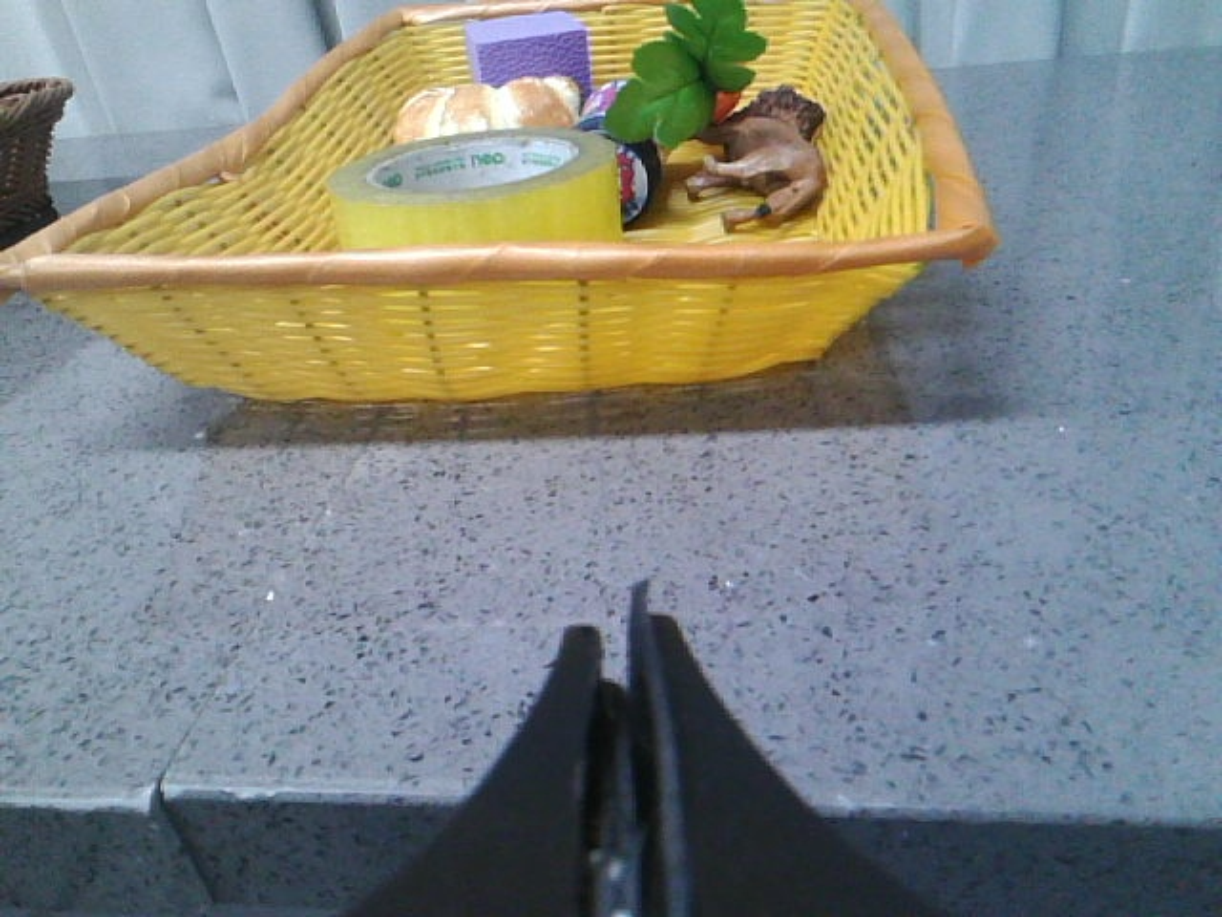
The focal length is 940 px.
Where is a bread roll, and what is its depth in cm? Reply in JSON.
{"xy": [527, 100], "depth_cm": 46.1}
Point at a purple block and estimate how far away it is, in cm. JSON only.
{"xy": [541, 42], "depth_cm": 49.5}
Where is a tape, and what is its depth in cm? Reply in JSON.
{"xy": [531, 182], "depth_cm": 33.5}
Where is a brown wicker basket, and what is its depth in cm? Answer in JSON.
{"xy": [31, 104], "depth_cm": 52.6}
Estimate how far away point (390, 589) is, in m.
0.241
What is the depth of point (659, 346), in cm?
29.5
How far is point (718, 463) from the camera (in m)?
0.275
